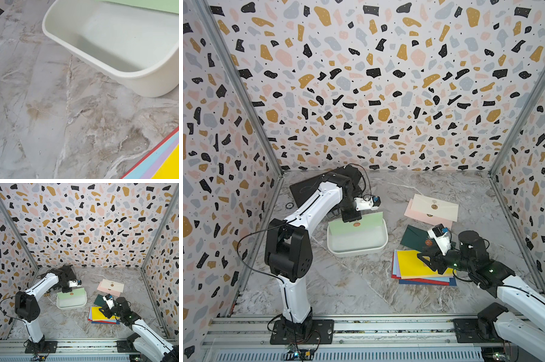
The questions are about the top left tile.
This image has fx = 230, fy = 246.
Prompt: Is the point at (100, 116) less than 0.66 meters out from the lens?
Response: yep

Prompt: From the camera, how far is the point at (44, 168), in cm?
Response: I'd say 31.9 centimeters.

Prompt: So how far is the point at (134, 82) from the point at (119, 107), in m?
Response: approx 0.062 meters

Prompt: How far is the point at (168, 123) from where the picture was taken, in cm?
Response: Roughly 24.8 centimeters.

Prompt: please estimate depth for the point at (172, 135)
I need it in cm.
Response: It's roughly 23.6 centimeters from the lens.

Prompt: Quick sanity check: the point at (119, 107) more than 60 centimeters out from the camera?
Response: nope

